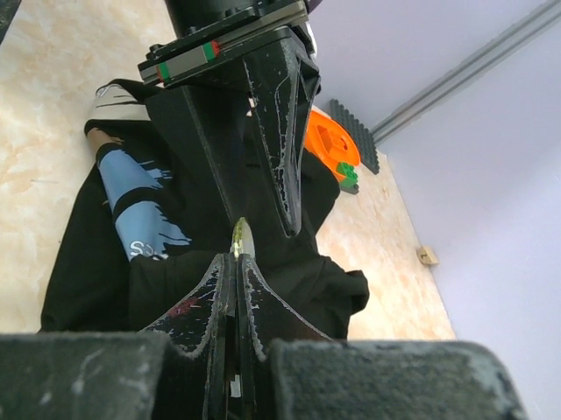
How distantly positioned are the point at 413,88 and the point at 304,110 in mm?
681

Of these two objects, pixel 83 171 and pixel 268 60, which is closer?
pixel 268 60

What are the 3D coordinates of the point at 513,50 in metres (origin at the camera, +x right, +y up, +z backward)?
(0.426, 0.295, -0.735)

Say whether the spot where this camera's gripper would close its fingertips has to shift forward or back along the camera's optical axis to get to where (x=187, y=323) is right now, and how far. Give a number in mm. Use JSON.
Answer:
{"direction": "back", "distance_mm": 66}

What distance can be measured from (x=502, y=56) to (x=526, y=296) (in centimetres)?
44.3

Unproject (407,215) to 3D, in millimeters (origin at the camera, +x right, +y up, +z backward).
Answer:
(249, -12, -776)

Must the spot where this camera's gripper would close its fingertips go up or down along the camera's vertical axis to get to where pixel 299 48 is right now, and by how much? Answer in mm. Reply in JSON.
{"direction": "up", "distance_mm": 93}

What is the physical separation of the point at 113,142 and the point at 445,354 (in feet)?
1.023

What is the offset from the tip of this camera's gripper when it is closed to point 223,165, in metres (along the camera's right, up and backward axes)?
(-0.009, 0.043, -0.031)

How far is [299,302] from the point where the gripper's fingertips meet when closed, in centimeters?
19.7

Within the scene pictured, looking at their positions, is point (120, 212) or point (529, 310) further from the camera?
point (529, 310)

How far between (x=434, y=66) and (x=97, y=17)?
2.049 feet

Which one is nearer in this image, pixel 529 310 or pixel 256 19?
pixel 256 19

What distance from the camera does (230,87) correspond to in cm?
20.2

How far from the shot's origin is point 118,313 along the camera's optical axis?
248 millimetres

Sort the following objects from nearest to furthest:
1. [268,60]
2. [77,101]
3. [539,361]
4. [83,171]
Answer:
[268,60] < [83,171] < [77,101] < [539,361]

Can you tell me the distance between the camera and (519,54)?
0.729 m

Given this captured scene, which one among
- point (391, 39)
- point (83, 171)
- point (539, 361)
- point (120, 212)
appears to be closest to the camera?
point (120, 212)

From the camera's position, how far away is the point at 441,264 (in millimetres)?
712

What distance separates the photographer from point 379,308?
0.521 m

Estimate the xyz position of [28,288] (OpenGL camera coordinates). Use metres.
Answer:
(-0.158, -0.049, -0.222)

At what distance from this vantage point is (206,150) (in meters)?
0.169

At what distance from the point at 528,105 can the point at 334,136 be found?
0.351 m

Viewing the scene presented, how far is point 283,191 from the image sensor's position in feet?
0.541

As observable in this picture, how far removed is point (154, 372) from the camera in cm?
3.2

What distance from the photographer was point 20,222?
238mm

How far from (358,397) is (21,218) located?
27.6 cm
